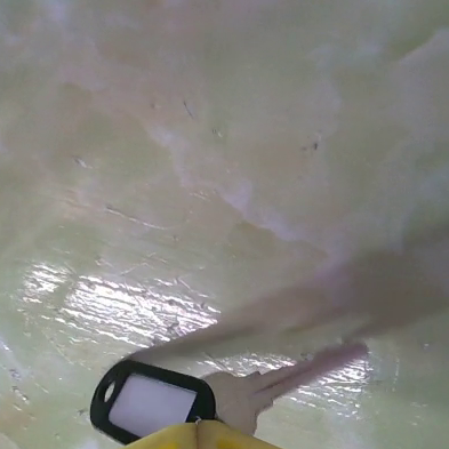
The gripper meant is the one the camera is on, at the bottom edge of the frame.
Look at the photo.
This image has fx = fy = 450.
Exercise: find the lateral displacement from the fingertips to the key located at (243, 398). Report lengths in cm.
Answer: 1.4 cm to the right.
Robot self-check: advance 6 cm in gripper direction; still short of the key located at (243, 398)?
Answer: No.
